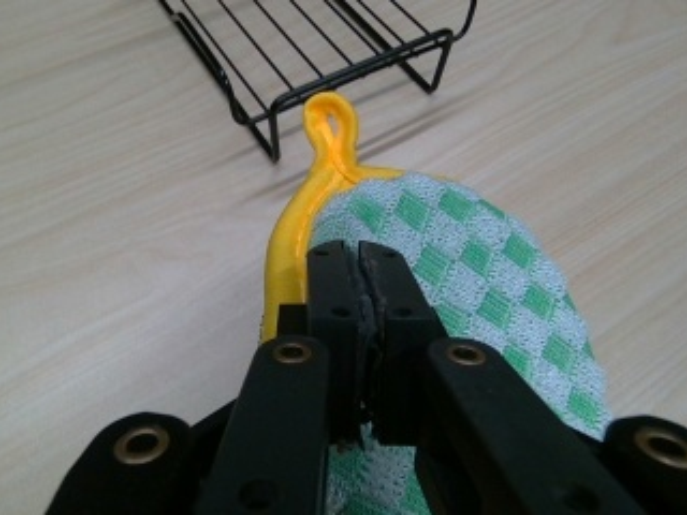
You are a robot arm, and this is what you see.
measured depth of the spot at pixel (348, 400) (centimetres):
8.2
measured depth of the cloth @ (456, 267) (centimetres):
13.4
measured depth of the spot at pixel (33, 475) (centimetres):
16.9
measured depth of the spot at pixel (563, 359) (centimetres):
13.0
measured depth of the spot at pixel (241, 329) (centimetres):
20.4
